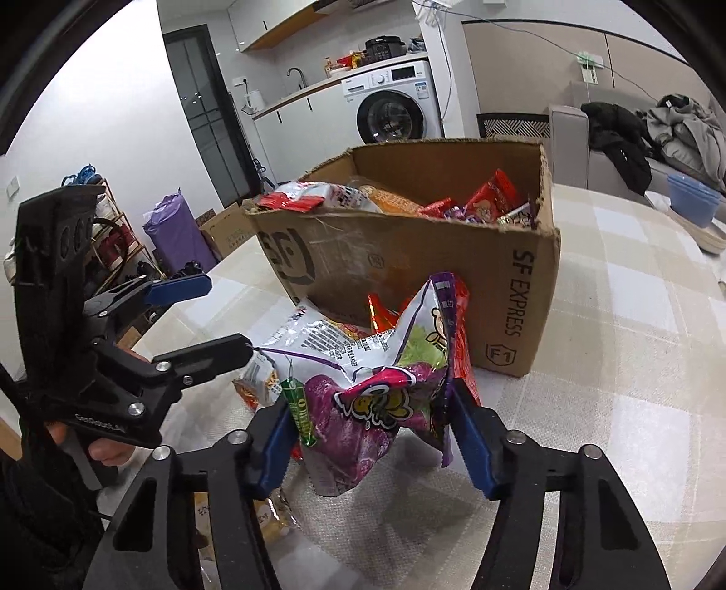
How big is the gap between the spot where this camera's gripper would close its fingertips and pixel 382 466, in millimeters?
49

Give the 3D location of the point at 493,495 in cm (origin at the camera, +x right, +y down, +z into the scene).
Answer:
(3.3, 5.0, 6.1)

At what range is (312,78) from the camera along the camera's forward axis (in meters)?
1.92

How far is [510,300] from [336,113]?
225.0 cm

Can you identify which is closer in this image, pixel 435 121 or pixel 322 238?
pixel 322 238

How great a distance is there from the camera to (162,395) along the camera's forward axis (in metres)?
0.10

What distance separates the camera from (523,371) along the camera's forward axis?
5.87 inches

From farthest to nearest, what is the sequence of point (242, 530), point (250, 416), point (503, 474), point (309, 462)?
point (250, 416), point (309, 462), point (503, 474), point (242, 530)

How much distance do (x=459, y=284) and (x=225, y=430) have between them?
0.19m

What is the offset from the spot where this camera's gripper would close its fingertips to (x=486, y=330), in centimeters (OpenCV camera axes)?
(5.8, -2.8, 1.1)

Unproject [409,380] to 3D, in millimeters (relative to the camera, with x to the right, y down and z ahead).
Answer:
(11, 22, 93)

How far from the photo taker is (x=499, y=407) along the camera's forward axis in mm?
147

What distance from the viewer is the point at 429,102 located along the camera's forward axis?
1340 mm

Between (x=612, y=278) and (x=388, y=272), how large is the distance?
0.727 ft

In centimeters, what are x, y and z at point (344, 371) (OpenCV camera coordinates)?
(-1.1, 2.1, 9.8)

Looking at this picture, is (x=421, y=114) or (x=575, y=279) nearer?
(x=575, y=279)

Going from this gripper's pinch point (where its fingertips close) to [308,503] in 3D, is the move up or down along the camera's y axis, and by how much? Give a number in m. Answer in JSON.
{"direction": "down", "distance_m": 0.071}

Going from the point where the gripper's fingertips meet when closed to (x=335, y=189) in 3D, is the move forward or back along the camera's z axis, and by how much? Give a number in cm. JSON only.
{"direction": "forward", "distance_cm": 3.4}

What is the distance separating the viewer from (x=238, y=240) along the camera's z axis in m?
1.46

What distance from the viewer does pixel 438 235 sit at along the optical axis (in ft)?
0.39

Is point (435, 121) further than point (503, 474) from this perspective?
Yes

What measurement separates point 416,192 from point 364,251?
0.16m

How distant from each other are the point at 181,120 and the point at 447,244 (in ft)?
6.85

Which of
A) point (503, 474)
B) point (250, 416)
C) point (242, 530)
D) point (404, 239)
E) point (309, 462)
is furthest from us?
point (250, 416)

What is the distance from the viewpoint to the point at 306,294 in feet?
0.71

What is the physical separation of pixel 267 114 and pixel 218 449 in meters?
2.92

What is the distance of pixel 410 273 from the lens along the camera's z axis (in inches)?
5.58
